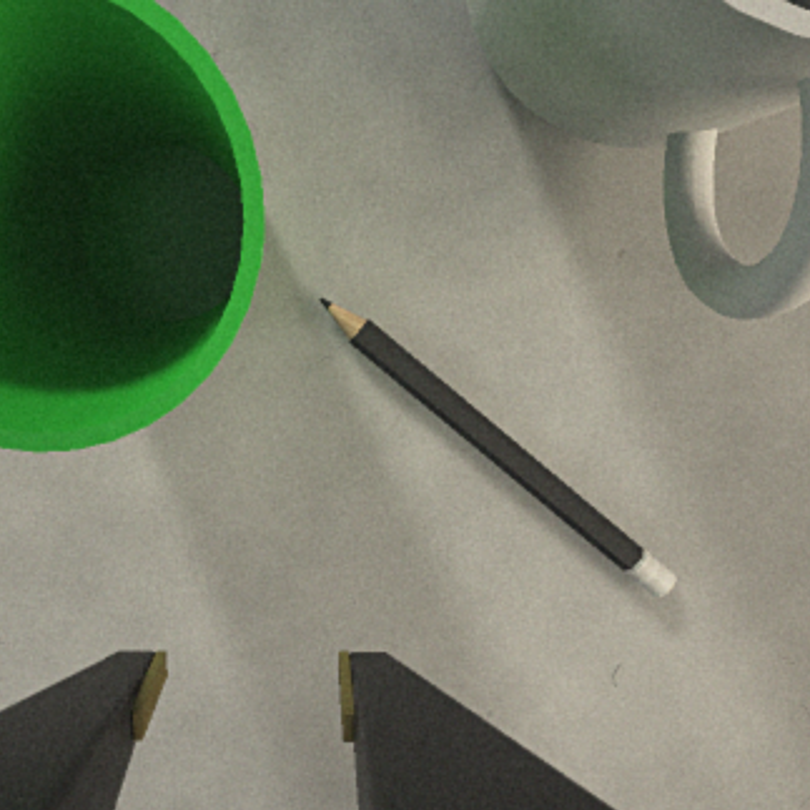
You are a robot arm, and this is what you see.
Horizontally, the cup at <28, 214> is offset from the gripper to the left.
Of the pencil and pixel <495, 211>, the manipulator's fingertips sit nearer to the pencil.
The arm's lateral step to align the jaws with pixel <675, 111> is 0.077 m right.
